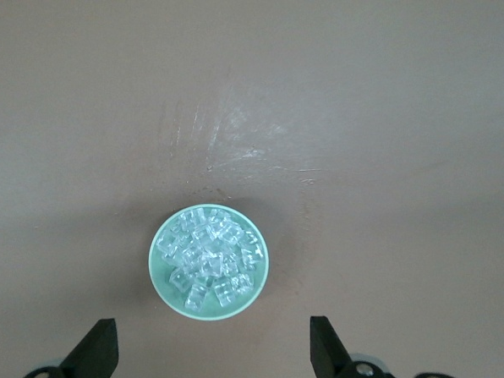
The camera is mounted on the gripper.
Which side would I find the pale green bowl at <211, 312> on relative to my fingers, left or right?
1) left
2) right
1

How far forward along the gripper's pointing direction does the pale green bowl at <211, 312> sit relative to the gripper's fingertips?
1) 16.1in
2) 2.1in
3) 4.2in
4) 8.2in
4

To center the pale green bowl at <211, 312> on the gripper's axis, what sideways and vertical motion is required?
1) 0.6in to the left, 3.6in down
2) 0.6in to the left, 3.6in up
1

